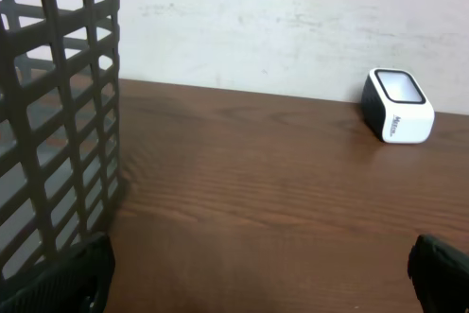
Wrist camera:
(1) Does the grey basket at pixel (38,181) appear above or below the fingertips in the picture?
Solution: Above.
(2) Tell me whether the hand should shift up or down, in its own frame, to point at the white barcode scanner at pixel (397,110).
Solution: Down.
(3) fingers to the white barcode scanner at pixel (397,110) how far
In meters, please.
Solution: 0.442 meters.
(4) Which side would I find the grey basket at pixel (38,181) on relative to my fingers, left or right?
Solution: Left.
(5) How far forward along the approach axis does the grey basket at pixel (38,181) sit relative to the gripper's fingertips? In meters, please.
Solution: 0.062 meters.
